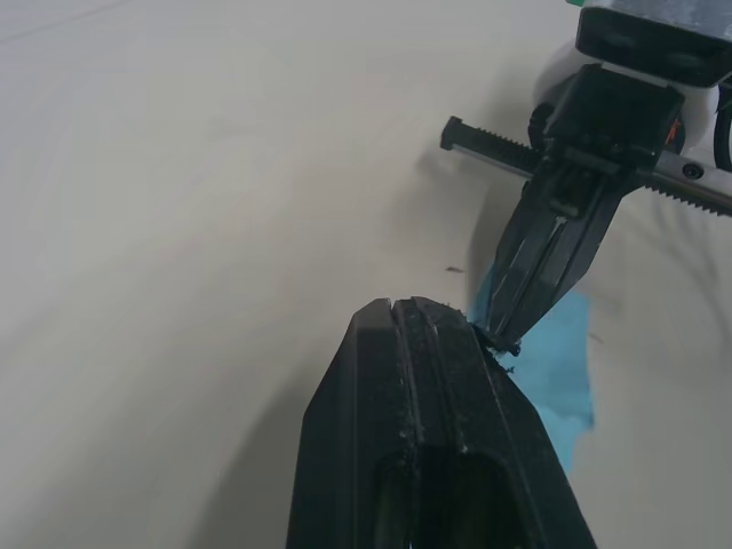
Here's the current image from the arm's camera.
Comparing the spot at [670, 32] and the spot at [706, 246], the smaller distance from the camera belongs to the spot at [670, 32].
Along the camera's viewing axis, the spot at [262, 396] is 134 millimeters out.
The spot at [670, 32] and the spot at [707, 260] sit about 148 millimeters from each other.
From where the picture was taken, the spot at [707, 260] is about 229 millimeters away.
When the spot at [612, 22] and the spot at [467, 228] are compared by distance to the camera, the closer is the spot at [612, 22].
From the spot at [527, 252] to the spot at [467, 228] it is 55 millimeters.
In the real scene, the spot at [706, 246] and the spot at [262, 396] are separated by 239 millimeters, point to point.
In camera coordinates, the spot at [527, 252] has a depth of 145 millimeters.
